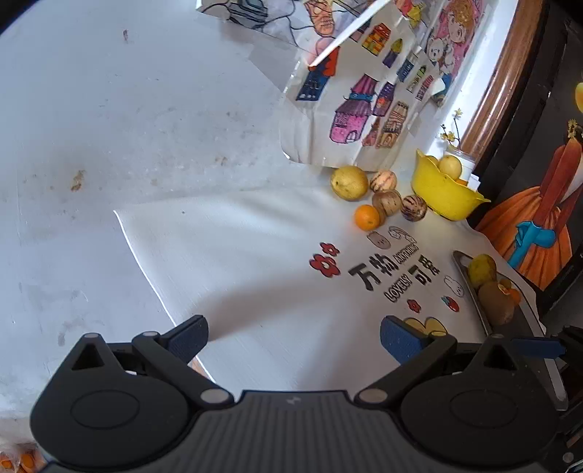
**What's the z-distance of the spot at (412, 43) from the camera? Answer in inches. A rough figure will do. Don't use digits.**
Eleven inches

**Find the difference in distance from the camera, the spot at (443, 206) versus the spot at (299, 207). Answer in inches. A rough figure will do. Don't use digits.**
Eight inches

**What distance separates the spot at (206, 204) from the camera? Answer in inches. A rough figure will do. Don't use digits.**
Ten inches

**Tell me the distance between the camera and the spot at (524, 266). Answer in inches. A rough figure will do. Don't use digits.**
Thirty-four inches

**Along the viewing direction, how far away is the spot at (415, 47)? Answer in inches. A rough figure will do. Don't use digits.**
Twelve inches

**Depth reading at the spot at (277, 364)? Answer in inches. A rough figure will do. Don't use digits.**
Six inches

